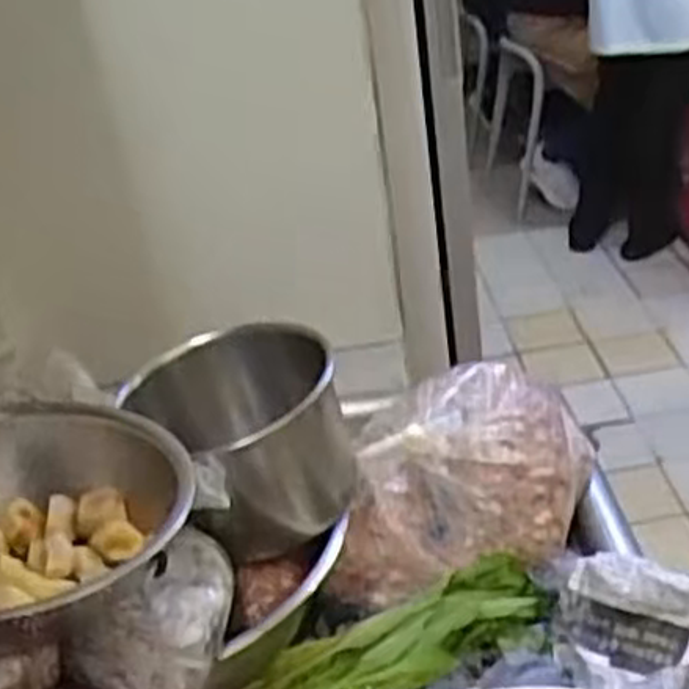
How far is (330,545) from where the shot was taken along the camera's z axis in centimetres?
83.9

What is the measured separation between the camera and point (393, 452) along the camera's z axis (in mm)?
966

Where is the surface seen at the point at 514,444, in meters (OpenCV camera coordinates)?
(0.144, 0.086, 0.935)

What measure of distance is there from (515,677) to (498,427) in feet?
0.717

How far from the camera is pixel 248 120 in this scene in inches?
48.79

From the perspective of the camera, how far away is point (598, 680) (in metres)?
0.789

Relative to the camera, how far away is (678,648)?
2.571ft

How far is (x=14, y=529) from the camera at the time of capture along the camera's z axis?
774mm

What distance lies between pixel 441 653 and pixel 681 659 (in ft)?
0.598

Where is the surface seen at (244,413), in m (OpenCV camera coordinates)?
(-0.079, 0.057, 0.901)

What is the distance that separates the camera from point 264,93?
47.23 inches

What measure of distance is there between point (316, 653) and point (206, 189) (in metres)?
0.647

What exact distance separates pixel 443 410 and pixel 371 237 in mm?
471

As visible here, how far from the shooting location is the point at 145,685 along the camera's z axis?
2.268ft

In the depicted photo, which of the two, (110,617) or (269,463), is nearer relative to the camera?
(110,617)

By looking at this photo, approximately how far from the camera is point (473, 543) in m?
0.929

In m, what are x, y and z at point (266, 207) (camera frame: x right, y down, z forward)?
(-0.089, -0.156, 1.358)

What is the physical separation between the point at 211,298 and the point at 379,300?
221 millimetres

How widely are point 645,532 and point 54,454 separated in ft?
5.363
